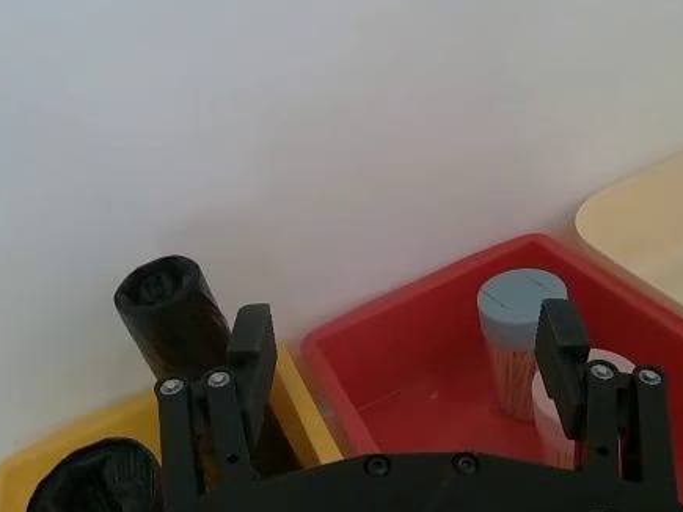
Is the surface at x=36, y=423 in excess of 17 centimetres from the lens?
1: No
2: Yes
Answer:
2
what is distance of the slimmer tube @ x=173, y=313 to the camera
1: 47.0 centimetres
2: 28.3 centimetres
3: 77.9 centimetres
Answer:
2
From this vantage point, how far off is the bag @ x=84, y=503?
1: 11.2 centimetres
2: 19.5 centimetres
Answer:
2
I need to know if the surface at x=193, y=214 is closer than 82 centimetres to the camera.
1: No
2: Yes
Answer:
2
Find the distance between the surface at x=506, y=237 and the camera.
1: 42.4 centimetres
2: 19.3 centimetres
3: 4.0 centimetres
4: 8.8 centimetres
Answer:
1
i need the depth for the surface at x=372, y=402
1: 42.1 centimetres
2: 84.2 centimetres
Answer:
1
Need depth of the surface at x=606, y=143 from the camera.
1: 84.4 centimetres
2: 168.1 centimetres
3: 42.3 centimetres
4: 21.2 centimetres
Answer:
3
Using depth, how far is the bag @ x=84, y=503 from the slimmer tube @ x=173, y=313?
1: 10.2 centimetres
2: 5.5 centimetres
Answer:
1
